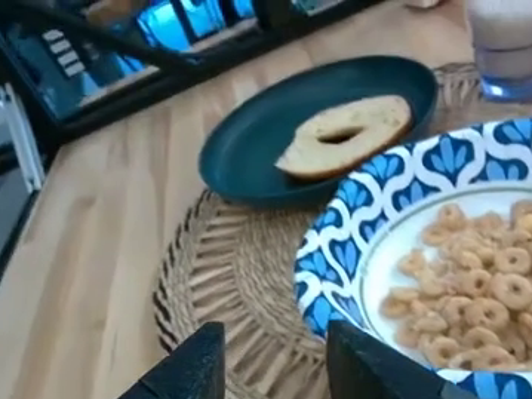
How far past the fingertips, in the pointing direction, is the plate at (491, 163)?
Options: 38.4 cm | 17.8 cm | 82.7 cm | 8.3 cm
17.8 cm
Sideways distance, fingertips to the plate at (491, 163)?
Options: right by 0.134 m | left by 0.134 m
right by 0.134 m
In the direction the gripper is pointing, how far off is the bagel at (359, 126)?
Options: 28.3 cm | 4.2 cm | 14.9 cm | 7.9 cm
28.3 cm
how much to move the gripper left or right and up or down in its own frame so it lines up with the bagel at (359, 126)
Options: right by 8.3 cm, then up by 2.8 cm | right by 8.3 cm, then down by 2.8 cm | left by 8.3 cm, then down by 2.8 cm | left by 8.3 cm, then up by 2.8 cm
right by 8.3 cm, then up by 2.8 cm
